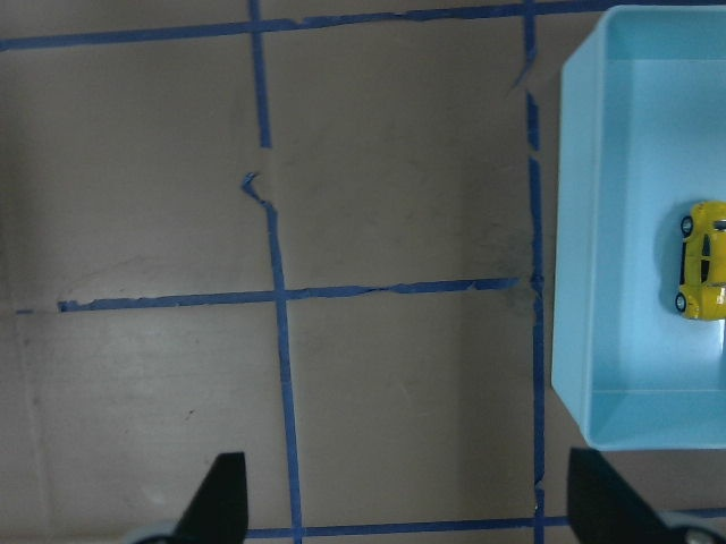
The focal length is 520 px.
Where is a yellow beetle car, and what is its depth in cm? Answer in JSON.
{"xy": [701, 291], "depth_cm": 45.2}
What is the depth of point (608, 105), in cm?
46.1
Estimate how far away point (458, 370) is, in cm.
49.6
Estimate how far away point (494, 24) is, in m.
0.452
